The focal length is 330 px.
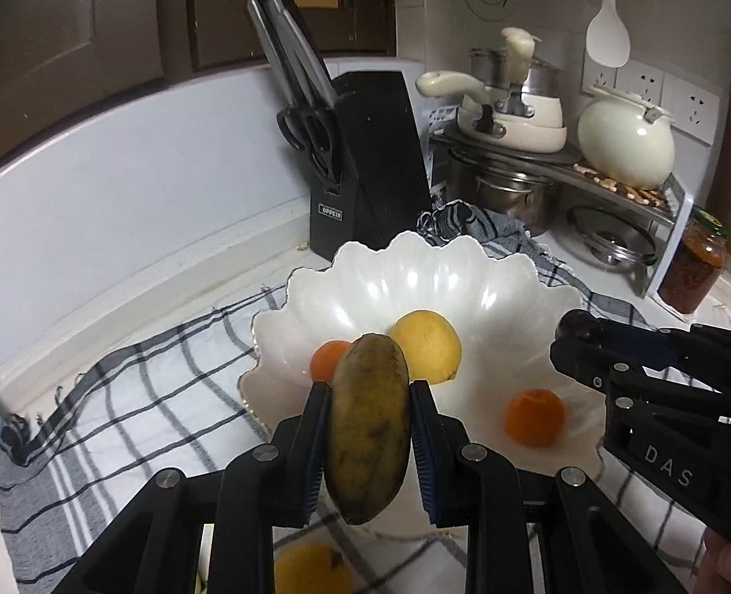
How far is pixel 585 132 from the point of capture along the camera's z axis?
0.35 m

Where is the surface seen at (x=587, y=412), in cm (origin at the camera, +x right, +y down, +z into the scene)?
(16.6, 8.5, 19.8)

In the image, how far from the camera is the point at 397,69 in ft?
1.45

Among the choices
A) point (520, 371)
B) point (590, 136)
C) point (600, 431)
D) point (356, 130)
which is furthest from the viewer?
point (590, 136)

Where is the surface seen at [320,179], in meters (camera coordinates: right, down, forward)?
(-0.055, -0.142, 0.382)

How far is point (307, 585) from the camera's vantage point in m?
0.13

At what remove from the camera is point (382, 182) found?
368 mm

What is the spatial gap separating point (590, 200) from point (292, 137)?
49.9cm

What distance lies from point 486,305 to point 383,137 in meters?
0.21

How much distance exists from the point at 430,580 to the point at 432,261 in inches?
11.20

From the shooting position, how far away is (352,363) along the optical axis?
117 mm

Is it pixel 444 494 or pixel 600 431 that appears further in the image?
pixel 600 431

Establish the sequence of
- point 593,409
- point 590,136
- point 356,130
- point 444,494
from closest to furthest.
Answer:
point 444,494 < point 593,409 < point 356,130 < point 590,136

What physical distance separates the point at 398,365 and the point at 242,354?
24.0 cm

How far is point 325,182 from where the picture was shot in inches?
14.69

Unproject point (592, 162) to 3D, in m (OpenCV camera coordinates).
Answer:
(0.324, -0.196, 0.367)

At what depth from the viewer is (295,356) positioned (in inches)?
10.53

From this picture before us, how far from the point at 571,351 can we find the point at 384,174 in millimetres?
291

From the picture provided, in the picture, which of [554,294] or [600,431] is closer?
[600,431]

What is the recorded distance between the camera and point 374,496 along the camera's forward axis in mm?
77

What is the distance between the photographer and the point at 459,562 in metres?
0.16

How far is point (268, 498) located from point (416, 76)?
1.949 ft

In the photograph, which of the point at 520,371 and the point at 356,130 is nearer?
the point at 520,371
